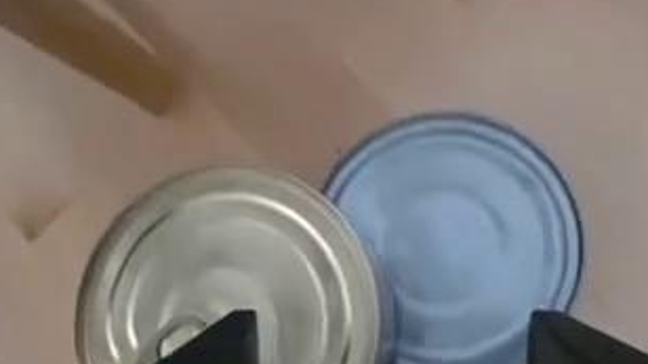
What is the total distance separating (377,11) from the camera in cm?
26.6

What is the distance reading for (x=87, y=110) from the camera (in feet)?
0.954

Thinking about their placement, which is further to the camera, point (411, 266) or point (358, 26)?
point (358, 26)

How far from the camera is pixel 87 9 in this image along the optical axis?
22.3cm

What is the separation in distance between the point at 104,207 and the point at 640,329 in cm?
20.6

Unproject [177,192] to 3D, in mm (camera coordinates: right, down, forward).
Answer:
(-40, 3, 190)

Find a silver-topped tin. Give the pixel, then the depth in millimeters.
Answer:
(274, 282), 177 millimeters

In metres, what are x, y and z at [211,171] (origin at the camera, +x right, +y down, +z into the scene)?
(-0.031, -0.003, 0.187)

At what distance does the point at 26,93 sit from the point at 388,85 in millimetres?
159

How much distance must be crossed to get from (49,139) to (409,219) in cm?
16.5

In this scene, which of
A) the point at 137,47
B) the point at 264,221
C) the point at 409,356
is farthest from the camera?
the point at 137,47

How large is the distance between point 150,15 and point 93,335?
6.04 inches

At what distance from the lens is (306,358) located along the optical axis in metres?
0.169

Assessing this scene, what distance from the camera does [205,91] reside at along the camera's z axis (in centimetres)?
27.8

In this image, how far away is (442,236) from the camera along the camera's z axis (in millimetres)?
214

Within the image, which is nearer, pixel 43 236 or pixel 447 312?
pixel 447 312

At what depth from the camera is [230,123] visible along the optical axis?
273 mm

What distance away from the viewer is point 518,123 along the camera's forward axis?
0.799 ft
